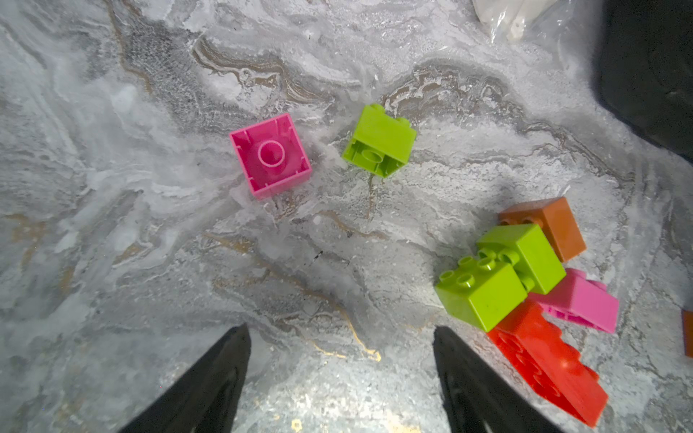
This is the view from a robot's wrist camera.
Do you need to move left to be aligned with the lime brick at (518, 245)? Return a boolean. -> false
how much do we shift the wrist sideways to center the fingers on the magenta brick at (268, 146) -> 3.7 cm to the left
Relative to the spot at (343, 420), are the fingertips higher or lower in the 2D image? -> higher
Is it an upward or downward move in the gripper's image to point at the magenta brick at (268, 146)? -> up
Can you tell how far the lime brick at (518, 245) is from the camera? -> 13.2 cm
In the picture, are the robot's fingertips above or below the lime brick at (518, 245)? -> below
